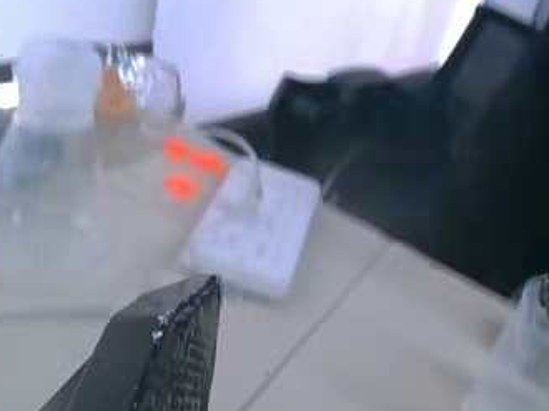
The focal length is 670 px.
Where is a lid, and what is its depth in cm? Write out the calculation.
Position in the image: (59, 72)
Endpoints: (59, 39), (59, 130)
Apparent size = 130 - 39 = 91 px
True size ~ 6.0 cm
Depth = focal length * true size / apparent size = 670 * 6.0 / 91 = 44.2 cm
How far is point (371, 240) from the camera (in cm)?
66.9
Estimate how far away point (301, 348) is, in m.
0.496
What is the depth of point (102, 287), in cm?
48.2
